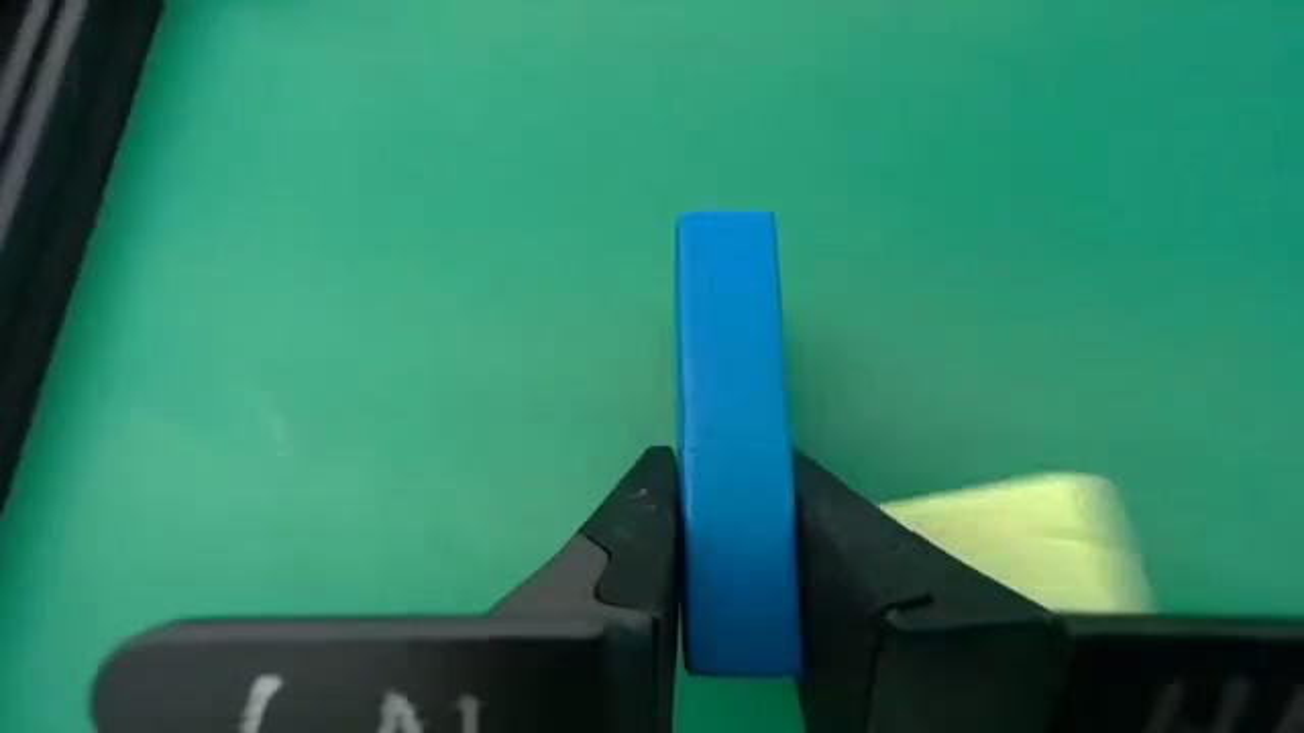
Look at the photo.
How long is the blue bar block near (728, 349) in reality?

around 5.8 cm

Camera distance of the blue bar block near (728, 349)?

around 8.4 cm

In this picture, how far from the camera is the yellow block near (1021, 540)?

around 8.5 cm

